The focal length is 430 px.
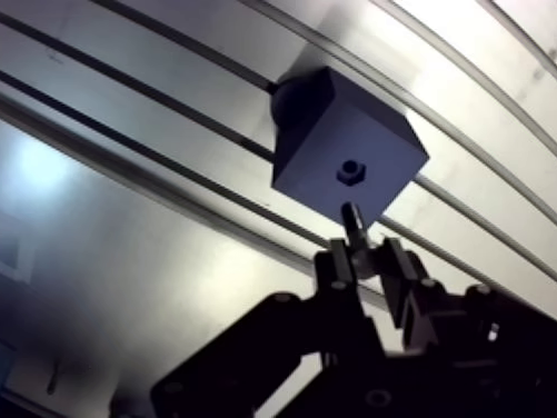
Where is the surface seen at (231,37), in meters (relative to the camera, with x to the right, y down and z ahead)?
(-0.034, -0.123, 0.288)

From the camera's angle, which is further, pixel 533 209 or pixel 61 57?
pixel 533 209

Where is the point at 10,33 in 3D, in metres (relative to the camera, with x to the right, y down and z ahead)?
(-0.223, -0.146, 0.282)

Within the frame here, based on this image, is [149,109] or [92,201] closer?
[149,109]

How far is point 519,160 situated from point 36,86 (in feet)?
1.384

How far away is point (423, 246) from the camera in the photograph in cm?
39.3

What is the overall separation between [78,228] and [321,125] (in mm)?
261

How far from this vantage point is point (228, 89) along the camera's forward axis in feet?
1.021

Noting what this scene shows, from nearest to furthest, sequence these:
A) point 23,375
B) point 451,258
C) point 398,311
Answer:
point 398,311
point 451,258
point 23,375

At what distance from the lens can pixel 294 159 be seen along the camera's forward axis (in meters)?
0.262

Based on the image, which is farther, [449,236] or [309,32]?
[449,236]

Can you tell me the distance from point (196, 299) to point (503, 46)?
365 mm

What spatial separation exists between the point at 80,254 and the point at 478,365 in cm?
39.4

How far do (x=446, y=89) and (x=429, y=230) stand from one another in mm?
134

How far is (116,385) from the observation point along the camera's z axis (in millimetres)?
528

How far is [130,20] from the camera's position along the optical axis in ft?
0.922

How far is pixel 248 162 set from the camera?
34.6cm

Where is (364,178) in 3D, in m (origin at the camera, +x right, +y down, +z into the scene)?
(0.055, -0.020, 0.269)

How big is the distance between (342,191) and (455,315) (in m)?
0.170

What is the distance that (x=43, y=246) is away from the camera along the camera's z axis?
15.37 inches

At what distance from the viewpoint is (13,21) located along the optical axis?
27.8 cm

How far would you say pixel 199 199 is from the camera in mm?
370

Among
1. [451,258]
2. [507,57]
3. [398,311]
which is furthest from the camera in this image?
[451,258]
